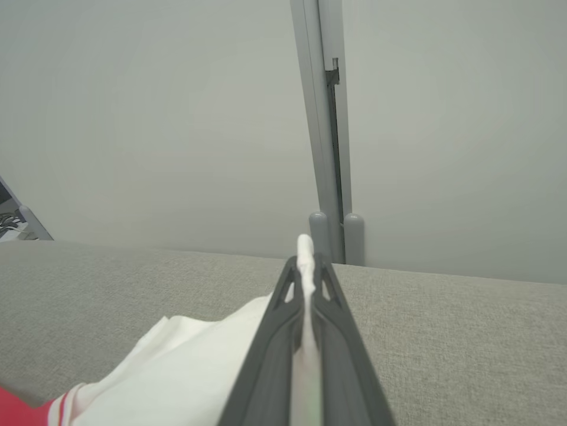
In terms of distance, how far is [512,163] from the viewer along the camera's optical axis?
40.8 centimetres

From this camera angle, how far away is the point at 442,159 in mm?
444

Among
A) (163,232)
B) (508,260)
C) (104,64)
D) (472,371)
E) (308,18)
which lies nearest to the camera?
(472,371)

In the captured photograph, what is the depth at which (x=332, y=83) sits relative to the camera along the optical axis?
1.515ft

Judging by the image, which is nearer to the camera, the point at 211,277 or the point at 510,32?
the point at 211,277

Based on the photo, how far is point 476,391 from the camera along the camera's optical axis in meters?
0.15

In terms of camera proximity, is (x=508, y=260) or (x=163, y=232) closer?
(x=508, y=260)

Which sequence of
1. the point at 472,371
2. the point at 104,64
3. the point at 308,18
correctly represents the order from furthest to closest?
the point at 104,64
the point at 308,18
the point at 472,371

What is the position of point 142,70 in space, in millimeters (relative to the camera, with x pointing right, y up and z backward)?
(-255, 256, -560)

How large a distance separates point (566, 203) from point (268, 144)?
1.600 feet

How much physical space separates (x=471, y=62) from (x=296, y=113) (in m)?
0.26

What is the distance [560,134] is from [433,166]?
0.537 ft

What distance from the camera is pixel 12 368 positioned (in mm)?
232

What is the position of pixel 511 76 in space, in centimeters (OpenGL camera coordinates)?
(29.2, 17.6, -36.2)

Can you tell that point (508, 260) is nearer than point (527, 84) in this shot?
No

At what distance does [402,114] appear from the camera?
435mm

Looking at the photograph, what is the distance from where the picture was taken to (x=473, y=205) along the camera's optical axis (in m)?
0.46

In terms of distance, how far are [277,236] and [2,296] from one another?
0.45 m

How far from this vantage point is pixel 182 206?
711 millimetres

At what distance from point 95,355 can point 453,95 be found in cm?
50.2

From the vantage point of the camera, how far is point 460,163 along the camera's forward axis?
17.22 inches

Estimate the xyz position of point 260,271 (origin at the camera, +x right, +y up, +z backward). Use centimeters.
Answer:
(-2.4, -6.2, -30.4)

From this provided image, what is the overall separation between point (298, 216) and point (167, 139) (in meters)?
0.31
